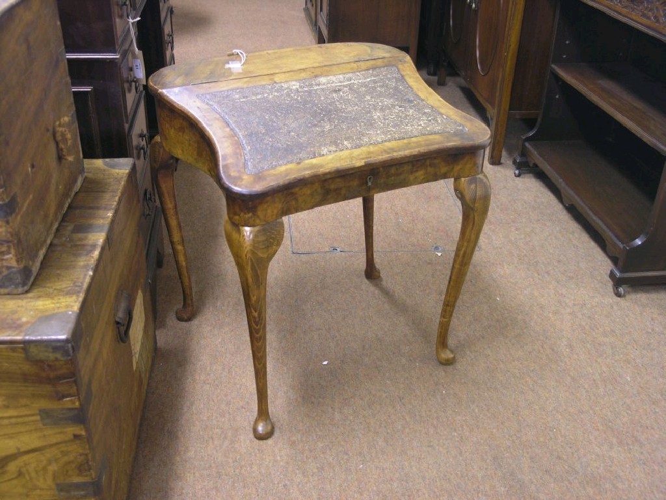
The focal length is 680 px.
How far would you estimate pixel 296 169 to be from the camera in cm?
122

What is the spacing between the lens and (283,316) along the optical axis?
1.88 meters

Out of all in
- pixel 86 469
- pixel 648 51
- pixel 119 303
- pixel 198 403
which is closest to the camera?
pixel 86 469

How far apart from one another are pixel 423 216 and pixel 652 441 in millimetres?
1063

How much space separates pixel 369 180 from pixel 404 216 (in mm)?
1053

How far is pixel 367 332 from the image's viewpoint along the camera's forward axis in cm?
183

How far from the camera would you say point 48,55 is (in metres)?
1.19

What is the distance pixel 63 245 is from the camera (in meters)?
1.20

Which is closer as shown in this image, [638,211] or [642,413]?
[642,413]

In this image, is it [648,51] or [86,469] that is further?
[648,51]

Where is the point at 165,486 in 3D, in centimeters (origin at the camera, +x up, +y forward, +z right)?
(-48, 140, -34)

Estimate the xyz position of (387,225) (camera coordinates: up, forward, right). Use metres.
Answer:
(0.08, 2.30, 0.18)

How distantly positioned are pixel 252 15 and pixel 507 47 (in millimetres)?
2317

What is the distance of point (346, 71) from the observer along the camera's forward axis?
5.35 ft

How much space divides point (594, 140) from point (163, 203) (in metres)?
1.73

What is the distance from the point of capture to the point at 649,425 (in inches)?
61.9

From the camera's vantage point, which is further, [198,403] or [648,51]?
[648,51]

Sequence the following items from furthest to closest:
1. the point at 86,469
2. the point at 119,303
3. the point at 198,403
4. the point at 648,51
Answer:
the point at 648,51 → the point at 198,403 → the point at 119,303 → the point at 86,469

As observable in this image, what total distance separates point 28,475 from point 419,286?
119cm

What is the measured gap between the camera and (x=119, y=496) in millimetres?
1288

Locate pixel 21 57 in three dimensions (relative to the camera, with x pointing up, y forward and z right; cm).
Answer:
(30, 107, -49)

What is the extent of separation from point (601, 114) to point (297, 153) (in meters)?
1.75

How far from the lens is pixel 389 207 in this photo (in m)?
2.41
